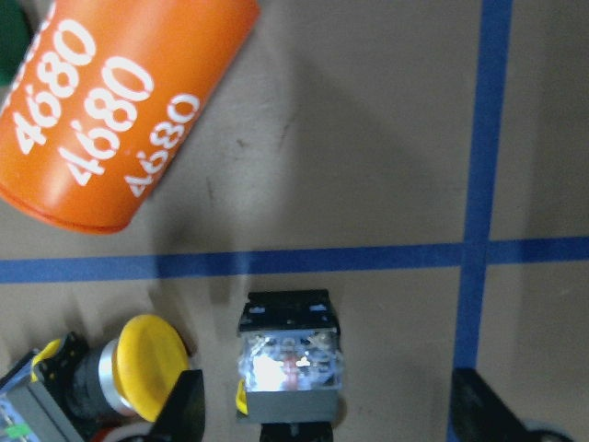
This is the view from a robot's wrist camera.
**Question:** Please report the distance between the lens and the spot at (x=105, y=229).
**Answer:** around 12.9 centimetres

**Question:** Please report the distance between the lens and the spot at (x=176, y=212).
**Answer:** around 16.2 centimetres

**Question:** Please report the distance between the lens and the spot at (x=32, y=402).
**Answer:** around 14.9 centimetres

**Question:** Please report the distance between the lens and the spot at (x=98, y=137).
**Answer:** around 11.2 centimetres

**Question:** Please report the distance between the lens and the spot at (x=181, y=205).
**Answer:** around 16.1 centimetres

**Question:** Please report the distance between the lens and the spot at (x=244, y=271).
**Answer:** around 16.9 centimetres

